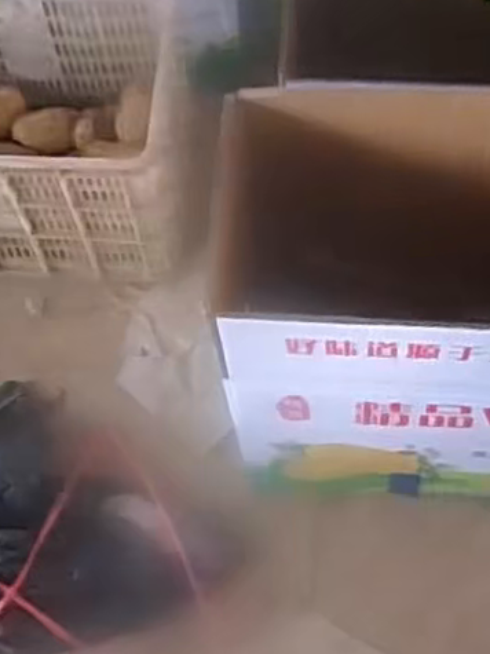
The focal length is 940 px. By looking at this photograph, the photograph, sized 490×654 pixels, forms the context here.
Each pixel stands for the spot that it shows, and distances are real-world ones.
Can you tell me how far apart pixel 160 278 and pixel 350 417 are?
0.516 m

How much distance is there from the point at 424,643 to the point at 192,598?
306 mm

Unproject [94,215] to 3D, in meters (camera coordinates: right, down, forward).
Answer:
(-0.218, -0.160, 1.365)

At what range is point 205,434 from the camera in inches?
52.53

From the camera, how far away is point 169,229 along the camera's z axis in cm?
140.8

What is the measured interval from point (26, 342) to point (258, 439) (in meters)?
0.471

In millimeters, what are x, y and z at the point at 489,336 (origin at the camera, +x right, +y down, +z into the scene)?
(235, 10, 912)

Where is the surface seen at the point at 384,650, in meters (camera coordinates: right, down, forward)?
(0.178, 0.414, 1.194)

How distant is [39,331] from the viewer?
4.777 ft

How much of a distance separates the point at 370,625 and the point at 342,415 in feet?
1.042

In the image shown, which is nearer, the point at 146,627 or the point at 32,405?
the point at 146,627

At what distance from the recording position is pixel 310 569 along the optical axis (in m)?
1.222

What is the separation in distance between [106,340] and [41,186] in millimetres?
255

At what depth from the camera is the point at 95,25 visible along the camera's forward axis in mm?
1477

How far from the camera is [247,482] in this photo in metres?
1.277

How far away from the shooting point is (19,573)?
1.224 m

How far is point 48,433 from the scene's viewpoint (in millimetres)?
1335

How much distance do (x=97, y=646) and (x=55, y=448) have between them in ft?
0.910

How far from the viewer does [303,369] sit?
98.2 centimetres
